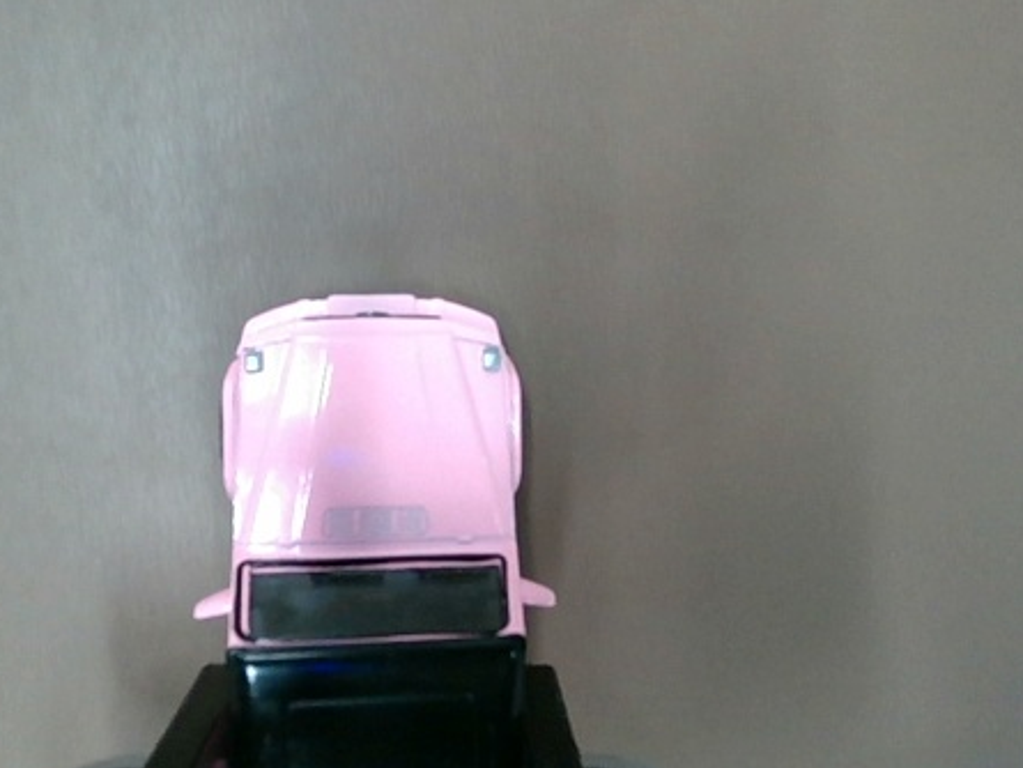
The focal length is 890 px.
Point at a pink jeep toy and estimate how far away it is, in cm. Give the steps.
Pixel: (371, 408)
Opposite edges: (360, 294), (376, 641)
Size in pixels = √((376 − 360)² + (641 − 294)²) = 347 px
Physical size ≈ 5.6 cm
Depth = focal length × physical size ÷ size in pixels = 890 × 5.6 ÷ 347 = 14.4 cm
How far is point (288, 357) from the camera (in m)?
0.143
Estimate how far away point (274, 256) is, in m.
0.173
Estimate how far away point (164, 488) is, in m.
0.173
